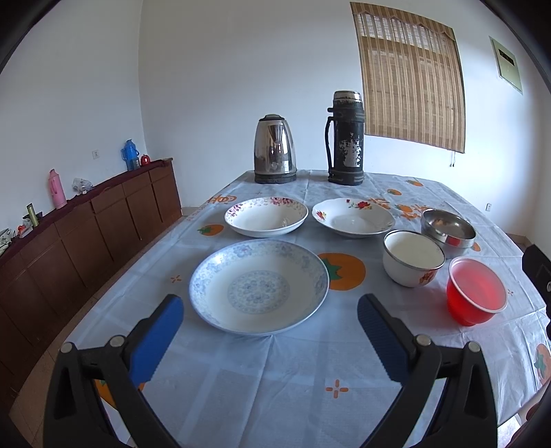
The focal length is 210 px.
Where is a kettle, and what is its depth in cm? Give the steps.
Position in the image: (274, 150)
Opposite edges: (253, 149), (294, 148)
Span in pixels = √((294 - 253)² + (149 - 148)²) = 41 px
Actual span ≈ 14.6 cm
Distance from the camera = focal length × actual span / span in pixels = 210 × 14.6 / 41 = 74.8 cm
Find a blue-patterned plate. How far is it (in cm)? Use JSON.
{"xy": [258, 286], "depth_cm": 28.4}
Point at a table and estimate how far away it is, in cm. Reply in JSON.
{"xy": [241, 386], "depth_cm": 16.5}
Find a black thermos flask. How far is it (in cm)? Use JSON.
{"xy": [345, 138], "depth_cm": 60.9}
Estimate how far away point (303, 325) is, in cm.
22.8
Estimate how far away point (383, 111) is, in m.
1.502
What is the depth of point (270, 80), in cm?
159.6
